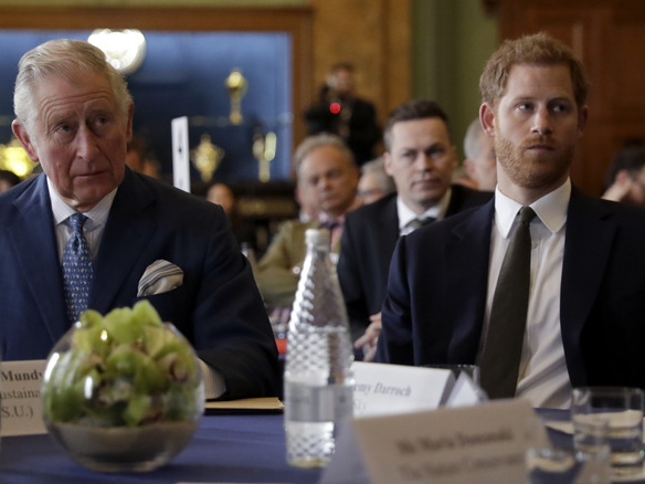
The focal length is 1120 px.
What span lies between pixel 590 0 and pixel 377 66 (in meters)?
2.21

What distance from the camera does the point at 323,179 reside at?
5887mm

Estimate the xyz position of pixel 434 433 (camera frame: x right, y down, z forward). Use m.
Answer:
(0.11, 0.20, 1.14)

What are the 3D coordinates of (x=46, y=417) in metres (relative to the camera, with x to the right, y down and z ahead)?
(-0.33, 0.21, 1.34)

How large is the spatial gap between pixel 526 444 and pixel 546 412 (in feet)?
2.00

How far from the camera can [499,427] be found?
3.86 ft

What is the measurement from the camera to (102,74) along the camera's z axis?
7.44 ft

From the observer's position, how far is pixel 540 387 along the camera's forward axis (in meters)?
2.32

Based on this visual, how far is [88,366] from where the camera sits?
128cm

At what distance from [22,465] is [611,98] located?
10.3 meters

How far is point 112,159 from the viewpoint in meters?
2.31

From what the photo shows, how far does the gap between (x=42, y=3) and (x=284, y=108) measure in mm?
2597

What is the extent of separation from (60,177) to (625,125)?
951 centimetres

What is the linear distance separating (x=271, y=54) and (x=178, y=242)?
9.51m

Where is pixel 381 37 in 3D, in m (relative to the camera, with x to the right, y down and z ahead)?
(0.56, -1.95, 10.67)

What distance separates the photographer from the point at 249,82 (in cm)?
1175

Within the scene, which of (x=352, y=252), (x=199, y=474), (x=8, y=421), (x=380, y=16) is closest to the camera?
(x=199, y=474)

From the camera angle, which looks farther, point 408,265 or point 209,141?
point 209,141

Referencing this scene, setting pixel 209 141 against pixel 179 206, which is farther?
pixel 209 141

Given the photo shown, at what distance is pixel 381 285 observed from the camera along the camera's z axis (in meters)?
4.05

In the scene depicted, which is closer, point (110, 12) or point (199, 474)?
point (199, 474)

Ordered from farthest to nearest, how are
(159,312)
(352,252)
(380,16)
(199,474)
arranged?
(380,16) → (352,252) → (159,312) → (199,474)

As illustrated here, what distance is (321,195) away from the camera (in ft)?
19.2
